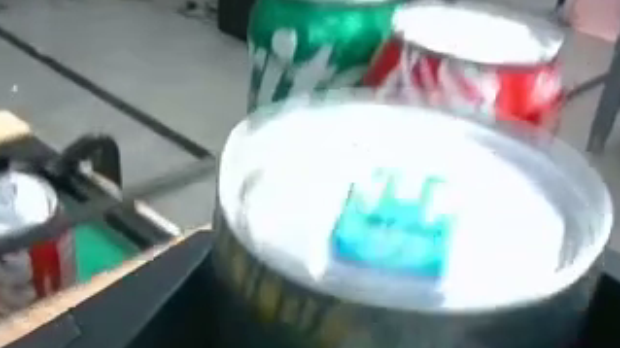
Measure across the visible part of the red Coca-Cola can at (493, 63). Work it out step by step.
Actual span ~ 5.4 cm
Edges: (387, 41), (560, 78)
Span in the image = sqrt((560 - 387)**2 + (78 - 41)**2) = 177 px
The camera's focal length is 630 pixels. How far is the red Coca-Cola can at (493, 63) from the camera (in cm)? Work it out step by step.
Distance = focal length * actual span / span in the image = 630 * 5.4 / 177 = 19.2 cm
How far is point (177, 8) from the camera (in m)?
3.999
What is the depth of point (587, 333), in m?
0.089
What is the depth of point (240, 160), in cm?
8.7
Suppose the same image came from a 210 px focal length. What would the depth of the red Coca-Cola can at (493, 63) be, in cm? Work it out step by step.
Distance = focal length * actual span / span in the image = 210 * 5.4 / 177 = 6.4 cm
